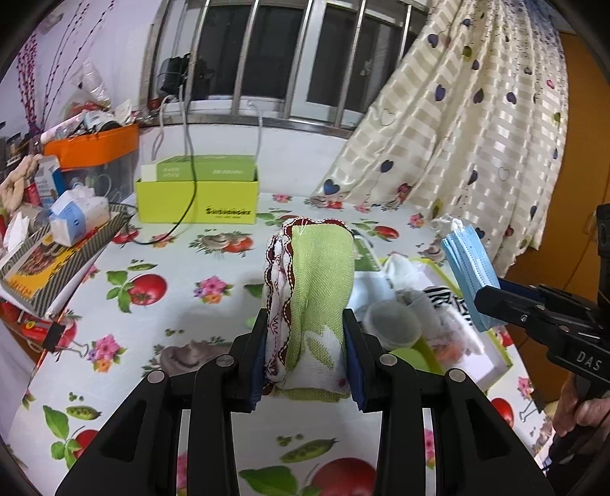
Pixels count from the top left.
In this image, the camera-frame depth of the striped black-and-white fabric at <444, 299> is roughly thirty-one centimetres.
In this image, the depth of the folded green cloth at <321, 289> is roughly eleven centimetres.
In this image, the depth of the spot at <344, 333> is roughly ten centimetres.
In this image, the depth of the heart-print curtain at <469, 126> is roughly fifty-one centimetres.
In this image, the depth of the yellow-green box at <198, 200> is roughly forty-four centimetres.
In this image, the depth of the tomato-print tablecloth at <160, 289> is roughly thirty centimetres.
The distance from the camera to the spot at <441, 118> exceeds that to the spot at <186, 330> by twenty-four centimetres.
